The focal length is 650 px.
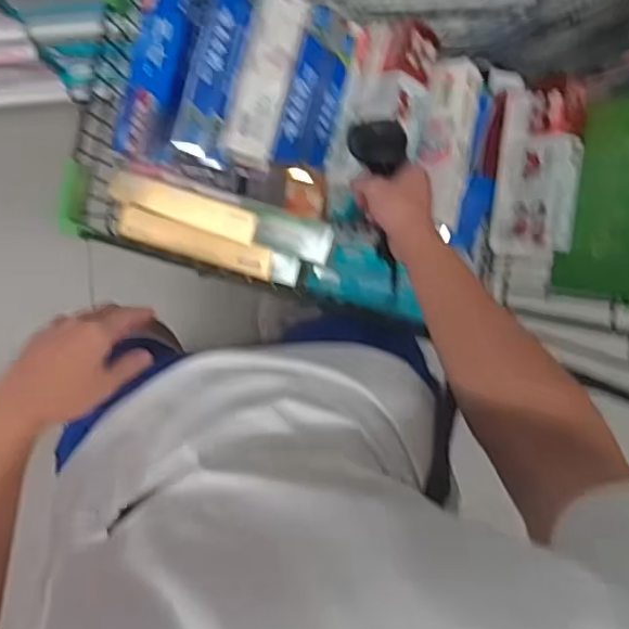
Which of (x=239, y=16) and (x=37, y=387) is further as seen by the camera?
(x=239, y=16)

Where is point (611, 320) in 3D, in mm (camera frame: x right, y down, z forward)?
(346, 1, 799)

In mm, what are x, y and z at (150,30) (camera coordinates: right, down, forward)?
(-199, -344, 730)

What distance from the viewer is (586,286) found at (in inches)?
32.77

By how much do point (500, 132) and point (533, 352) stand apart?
0.51 metres

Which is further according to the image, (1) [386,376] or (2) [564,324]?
(2) [564,324]

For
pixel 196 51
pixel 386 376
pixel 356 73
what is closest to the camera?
pixel 386 376

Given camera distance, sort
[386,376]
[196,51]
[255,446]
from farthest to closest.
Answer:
1. [196,51]
2. [386,376]
3. [255,446]

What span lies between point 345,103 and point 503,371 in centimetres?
46.4

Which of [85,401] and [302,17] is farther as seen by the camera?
[302,17]

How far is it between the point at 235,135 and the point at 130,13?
197mm

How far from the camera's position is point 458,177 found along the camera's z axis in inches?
33.57

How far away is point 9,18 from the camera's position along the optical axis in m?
0.98

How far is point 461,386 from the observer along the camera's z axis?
0.54m

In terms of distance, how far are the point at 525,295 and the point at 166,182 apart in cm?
51.4

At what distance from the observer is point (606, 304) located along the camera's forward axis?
80.4 cm

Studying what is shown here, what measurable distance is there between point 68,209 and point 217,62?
249mm

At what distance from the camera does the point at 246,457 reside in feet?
1.51

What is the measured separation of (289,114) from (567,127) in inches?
14.67

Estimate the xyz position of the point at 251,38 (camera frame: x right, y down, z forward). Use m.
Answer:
(-0.078, -0.340, 0.751)

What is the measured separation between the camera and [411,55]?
31.95 inches

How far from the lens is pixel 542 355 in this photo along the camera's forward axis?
1.664 feet

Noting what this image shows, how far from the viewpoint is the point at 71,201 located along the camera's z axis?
695mm
